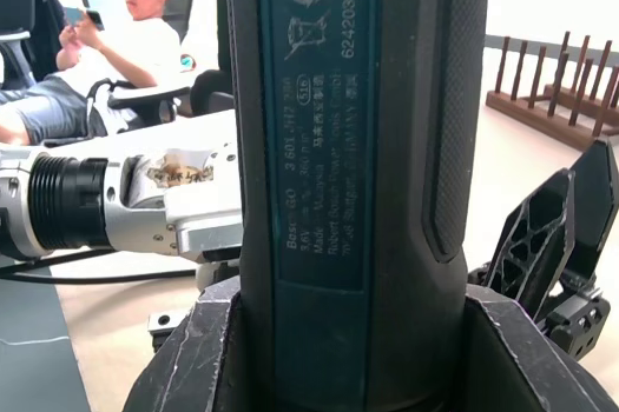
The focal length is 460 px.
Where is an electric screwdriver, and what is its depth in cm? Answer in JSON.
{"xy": [357, 52], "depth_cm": 5.8}
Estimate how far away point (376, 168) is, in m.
0.061
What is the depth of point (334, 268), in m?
0.066
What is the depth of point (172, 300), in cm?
33.8
